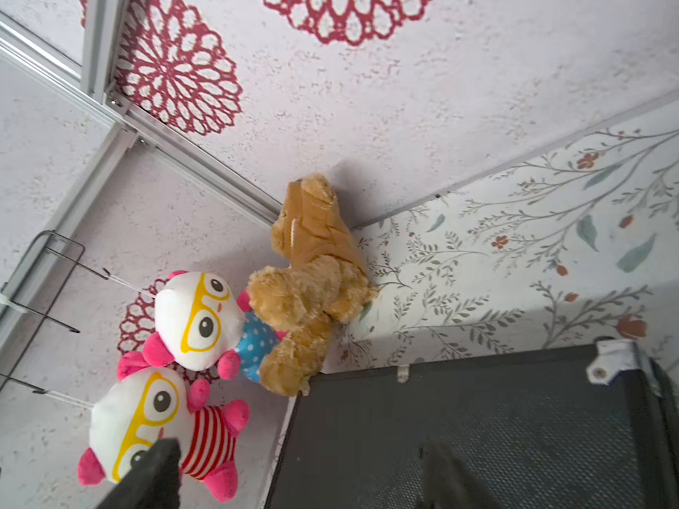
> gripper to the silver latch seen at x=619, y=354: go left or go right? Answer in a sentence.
The silver latch seen at x=619, y=354 is positioned to the gripper's right.
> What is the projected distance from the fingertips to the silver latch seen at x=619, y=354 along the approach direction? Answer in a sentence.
The approach depth from the fingertips to the silver latch seen at x=619, y=354 is about 83 millimetres.
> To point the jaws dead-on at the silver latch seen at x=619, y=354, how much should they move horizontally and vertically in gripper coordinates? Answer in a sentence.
To line the gripper up with the silver latch seen at x=619, y=354 in its own frame, it should move 164 millimetres right and 36 millimetres down.
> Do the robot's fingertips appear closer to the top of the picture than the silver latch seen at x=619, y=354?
No.
